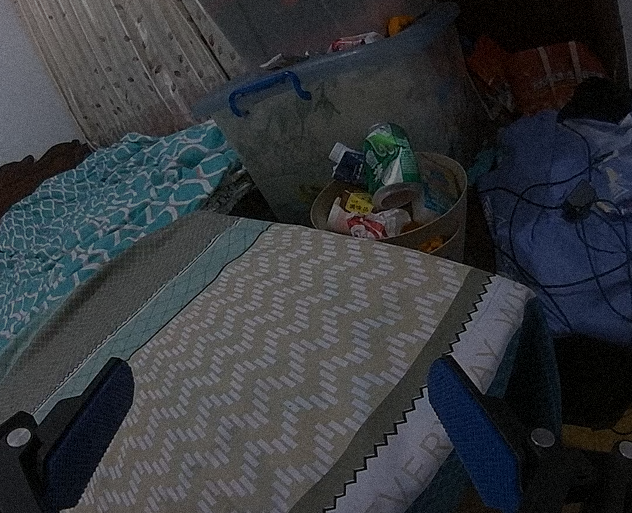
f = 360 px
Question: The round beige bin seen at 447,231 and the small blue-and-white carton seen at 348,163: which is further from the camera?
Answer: small blue-and-white carton

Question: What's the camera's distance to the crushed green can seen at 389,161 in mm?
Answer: 412

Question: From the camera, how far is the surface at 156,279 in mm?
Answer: 503

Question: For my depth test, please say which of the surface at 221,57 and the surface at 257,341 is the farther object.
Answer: surface at 221,57

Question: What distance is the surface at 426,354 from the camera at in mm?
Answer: 236

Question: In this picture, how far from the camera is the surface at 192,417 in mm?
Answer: 262

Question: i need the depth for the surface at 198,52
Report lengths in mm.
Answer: 1286

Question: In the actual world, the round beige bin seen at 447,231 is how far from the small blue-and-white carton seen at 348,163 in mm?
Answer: 170

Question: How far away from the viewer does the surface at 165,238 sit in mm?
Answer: 609

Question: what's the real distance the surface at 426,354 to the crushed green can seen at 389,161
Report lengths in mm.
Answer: 251

